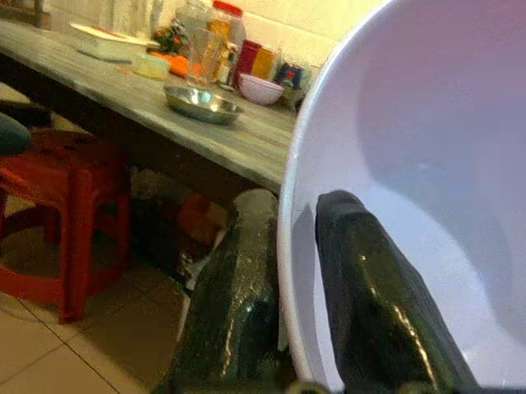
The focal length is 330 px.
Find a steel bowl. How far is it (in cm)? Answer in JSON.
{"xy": [183, 102], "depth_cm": 59.0}
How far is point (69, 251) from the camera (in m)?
0.915
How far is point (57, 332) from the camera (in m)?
0.954
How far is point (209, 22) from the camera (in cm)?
114.5
